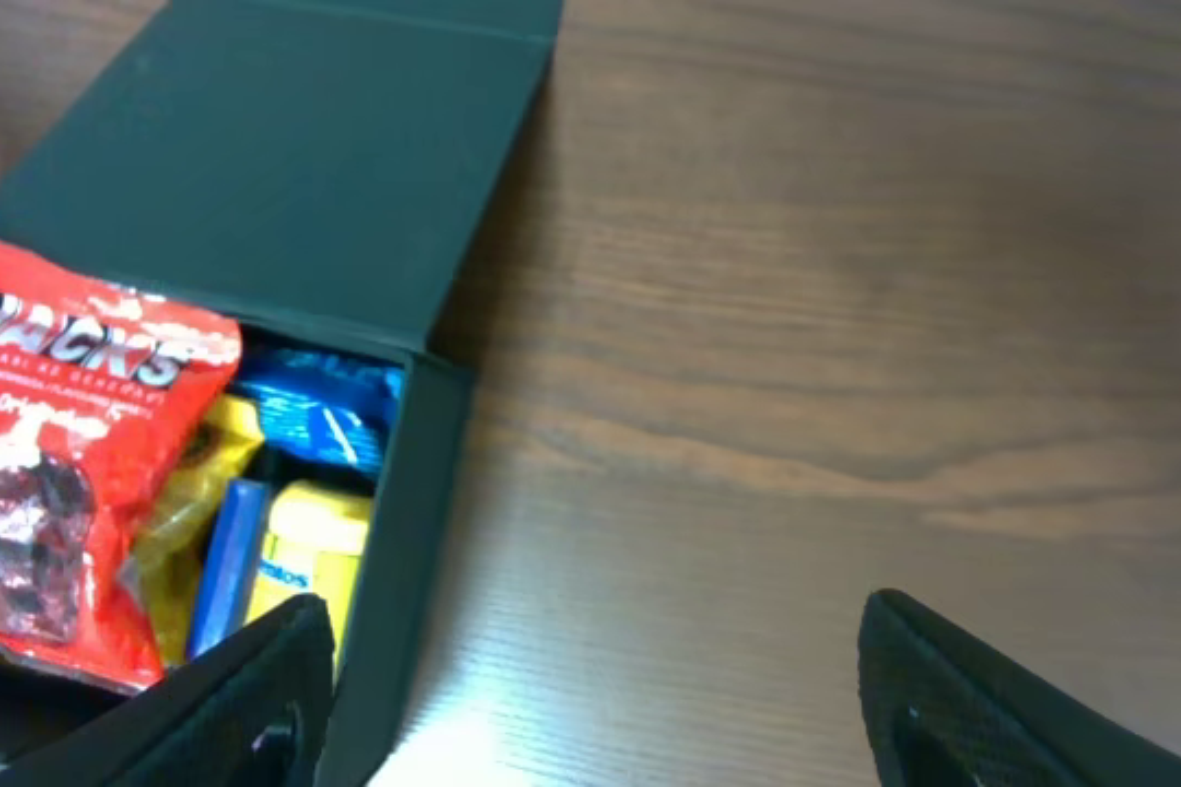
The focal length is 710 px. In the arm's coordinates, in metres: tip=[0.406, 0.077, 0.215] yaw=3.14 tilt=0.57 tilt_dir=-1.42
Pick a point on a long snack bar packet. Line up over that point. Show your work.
Long snack bar packet: at (95, 363)
Spot straight below the gripper: (637, 533)
Error right in the image ≈ -0.203 m
Error up in the image ≈ 0.066 m
Image right, in the arm's axes = (cos(yaw), sin(yaw)) = (cos(3.14), sin(3.14)) = (-1.000, 0.002)
Image up, in the arm's axes = (-sin(yaw), cos(yaw)) = (-0.002, -1.000)
Move = error right × image right + error up × image up = -0.203 × (-1.000, 0.002) + 0.066 × (-0.002, -1.000) = (0.203, -0.066) m
New position = tip + move = (0.406, 0.077) + (0.203, -0.066) = (0.609, 0.011) m
Distance to move = √(0.203² + (-0.066)²) = 0.213 m
Already lined up (within 0.02 m)? 0.213 ≥ 0.02, so no
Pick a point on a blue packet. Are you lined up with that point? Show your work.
Blue packet: at (326, 394)
Spot straight below the gripper: (637, 533)
Error right in the image ≈ -0.127 m
Error up in the image ≈ 0.059 m
Image right, in the arm's axes = (cos(yaw), sin(yaw)) = (cos(3.14), sin(3.14)) = (-1.000, 0.002)
Image up, in the arm's axes = (-sin(yaw), cos(yaw)) = (-0.002, -1.000)
Move = error right × image right + error up × image up = -0.127 × (-1.000, 0.002) + 0.059 × (-0.002, -1.000) = (0.127, -0.059) m
New position = tip + move = (0.406, 0.077) + (0.127, -0.059) = (0.533, 0.018) m
Distance to move = √(0.127² + (-0.059)²) = 0.140 m
Lined up (within 0.02 m)? 0.140 ≥ 0.02, so no
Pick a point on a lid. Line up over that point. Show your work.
Lid: at (259, 175)
Spot straight below the gripper: (637, 533)
Error right in the image ≈ -0.154 m
Error up in the image ≈ 0.148 m
Image right, in the arm's axes = (cos(yaw), sin(yaw)) = (cos(3.14), sin(3.14)) = (-1.000, 0.002)
Image up, in the arm's axes = (-sin(yaw), cos(yaw)) = (-0.002, -1.000)
Move = error right × image right + error up × image up = -0.154 × (-1.000, 0.002) + 0.148 × (-0.002, -1.000) = (0.154, -0.148) m
New position = tip + move = (0.406, 0.077) + (0.154, -0.148) = (0.560, -0.071) m
Distance to move = √(0.154² + (-0.148)²) = 0.214 m
Already lined up (within 0.02 m)? 0.214 ≥ 0.02, so no
